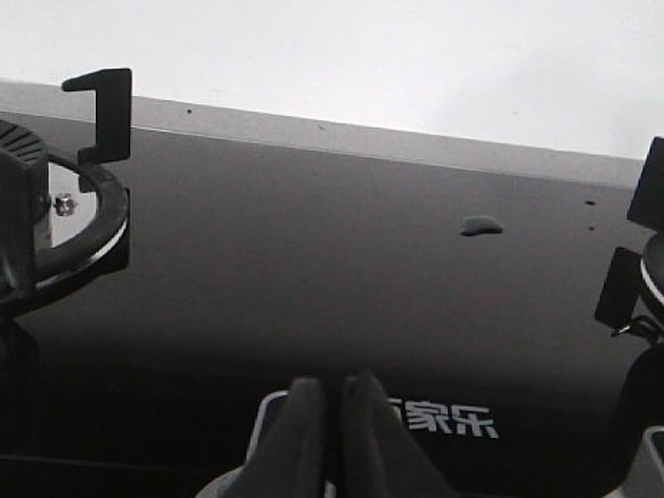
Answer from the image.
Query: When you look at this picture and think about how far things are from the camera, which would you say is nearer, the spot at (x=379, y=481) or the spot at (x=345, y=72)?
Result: the spot at (x=379, y=481)
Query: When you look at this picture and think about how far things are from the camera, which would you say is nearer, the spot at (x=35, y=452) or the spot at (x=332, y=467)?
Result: the spot at (x=332, y=467)
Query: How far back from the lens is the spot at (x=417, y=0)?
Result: ~52.1 cm
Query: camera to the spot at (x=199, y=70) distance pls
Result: ~54.0 cm
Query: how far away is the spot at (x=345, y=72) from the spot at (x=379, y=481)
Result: ~50.0 cm
